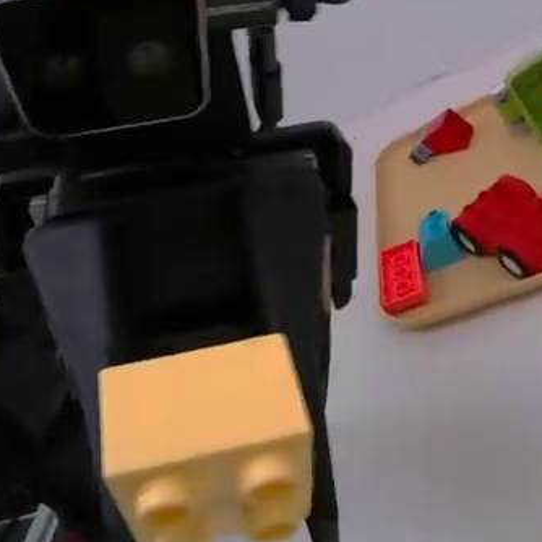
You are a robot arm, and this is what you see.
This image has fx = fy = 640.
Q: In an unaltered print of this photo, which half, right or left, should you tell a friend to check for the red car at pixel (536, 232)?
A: Right.
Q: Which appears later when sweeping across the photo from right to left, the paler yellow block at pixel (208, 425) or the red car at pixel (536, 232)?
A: The paler yellow block.
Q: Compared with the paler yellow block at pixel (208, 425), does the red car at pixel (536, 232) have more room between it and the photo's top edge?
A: No.
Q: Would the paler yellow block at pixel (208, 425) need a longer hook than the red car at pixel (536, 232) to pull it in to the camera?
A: No.
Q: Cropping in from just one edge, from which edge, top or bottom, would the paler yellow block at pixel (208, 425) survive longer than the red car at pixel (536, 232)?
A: Top.
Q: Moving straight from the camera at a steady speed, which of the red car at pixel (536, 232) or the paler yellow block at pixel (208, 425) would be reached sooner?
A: The paler yellow block.
